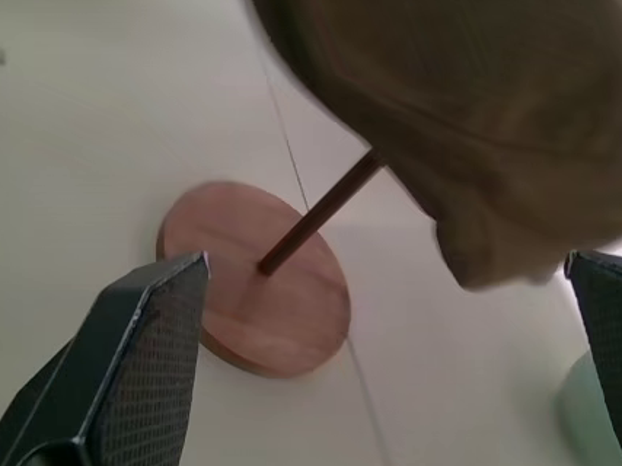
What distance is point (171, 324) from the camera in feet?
0.266

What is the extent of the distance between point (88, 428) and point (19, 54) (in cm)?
37.1

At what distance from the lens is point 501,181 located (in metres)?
0.201

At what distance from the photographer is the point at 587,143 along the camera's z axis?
0.202 metres

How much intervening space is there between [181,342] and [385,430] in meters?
0.315

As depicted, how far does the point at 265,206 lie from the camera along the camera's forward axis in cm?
41.5

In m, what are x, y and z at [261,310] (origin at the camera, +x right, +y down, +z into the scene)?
(-0.031, 0.048, 0.355)

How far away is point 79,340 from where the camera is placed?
0.219 feet

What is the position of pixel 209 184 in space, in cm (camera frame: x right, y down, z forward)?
(-7.0, -3.3, 39.2)

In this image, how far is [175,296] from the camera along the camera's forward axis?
0.083 meters

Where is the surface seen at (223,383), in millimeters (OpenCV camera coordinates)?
(-49, 84, 318)

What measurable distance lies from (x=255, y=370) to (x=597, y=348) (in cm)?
25.9

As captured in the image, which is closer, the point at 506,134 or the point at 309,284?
the point at 506,134

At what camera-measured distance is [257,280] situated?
367mm

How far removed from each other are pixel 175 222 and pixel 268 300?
0.076m

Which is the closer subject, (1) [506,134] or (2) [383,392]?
(1) [506,134]

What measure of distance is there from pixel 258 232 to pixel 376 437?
6.09 inches

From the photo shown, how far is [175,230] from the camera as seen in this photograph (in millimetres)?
347

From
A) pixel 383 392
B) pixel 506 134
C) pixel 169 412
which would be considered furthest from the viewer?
pixel 383 392

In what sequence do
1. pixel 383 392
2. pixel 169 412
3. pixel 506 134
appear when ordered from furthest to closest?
pixel 383 392 → pixel 506 134 → pixel 169 412

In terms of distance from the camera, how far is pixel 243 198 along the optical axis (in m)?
0.405

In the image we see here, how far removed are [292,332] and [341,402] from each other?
0.055 metres
